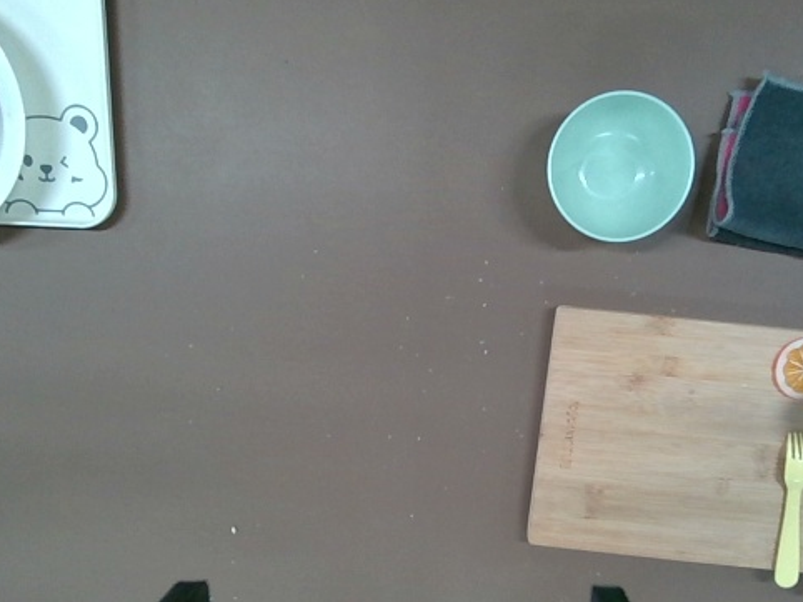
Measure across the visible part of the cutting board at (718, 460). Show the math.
True size ≈ 23.7 cm
Edges: (708, 562), (733, 325)
Size in the image = √((733 − 708)² + (562 − 325)²) = 238 px
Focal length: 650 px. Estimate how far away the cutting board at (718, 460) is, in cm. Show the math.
Distance = focal length × true size / size in the image = 650 × 23.7 / 238 = 64.7 cm
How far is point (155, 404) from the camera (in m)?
0.650
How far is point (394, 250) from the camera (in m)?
0.607
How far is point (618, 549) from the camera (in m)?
0.640
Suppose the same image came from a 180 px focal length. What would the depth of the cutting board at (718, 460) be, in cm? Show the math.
Distance = focal length × true size / size in the image = 180 × 23.7 / 238 = 17.9 cm
